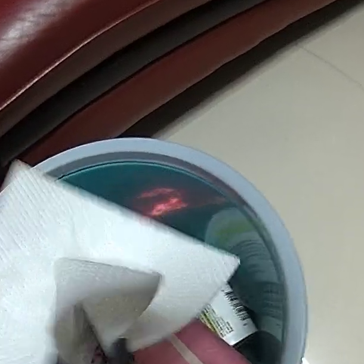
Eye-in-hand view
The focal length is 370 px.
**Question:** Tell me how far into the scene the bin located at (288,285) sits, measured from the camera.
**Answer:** 177 mm

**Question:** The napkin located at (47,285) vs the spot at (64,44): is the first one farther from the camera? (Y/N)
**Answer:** N

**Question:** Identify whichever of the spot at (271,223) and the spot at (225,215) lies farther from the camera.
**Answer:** the spot at (225,215)

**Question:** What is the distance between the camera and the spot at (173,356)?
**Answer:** 209 mm

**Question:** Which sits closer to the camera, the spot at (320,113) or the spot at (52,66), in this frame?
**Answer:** the spot at (52,66)

